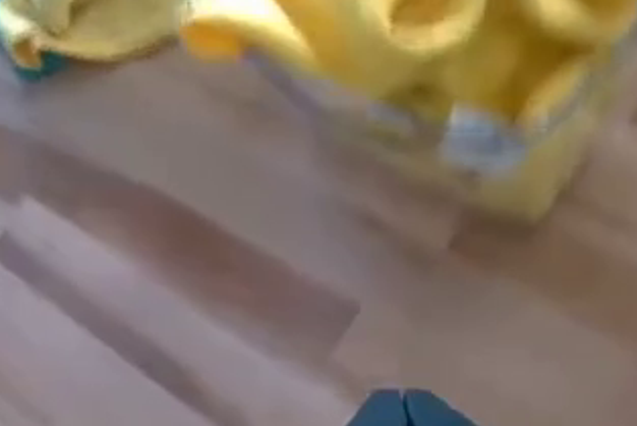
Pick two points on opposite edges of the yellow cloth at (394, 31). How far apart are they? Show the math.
Physical size ≈ 16.9 cm
Endpoints: (182, 31), (625, 31)
Size in the image = 625 − 182 = 443 px
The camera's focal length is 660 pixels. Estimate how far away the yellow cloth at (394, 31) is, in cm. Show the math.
Depth = focal length × physical size / size in the image = 660 × 16.9 / 443 = 25.2 cm
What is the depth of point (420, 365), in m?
0.306
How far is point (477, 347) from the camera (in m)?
0.301
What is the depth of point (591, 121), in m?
0.300
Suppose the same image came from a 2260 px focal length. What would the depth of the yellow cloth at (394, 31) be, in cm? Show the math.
Depth = focal length × physical size / size in the image = 2260 × 16.9 / 443 = 86.2 cm
